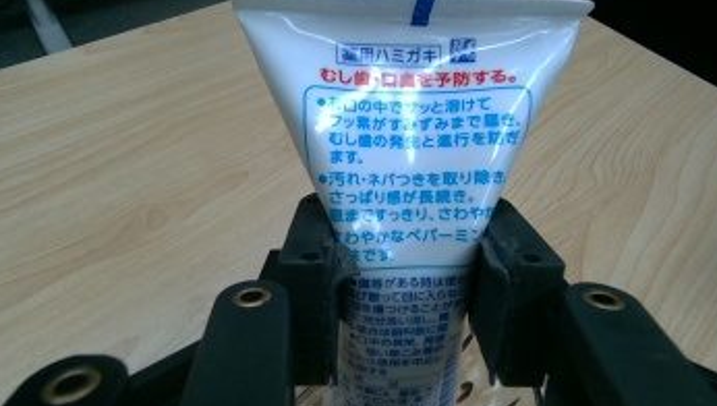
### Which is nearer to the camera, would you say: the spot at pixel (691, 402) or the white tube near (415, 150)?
The spot at pixel (691, 402)

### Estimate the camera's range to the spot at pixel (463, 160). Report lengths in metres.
Roughly 0.083m

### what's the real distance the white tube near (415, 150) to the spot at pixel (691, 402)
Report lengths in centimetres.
Roughly 5.3cm

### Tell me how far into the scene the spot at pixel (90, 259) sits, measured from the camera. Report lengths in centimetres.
Roughly 22.7cm

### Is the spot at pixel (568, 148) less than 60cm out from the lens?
Yes

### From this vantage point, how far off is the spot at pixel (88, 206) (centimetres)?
Roughly 24.6cm

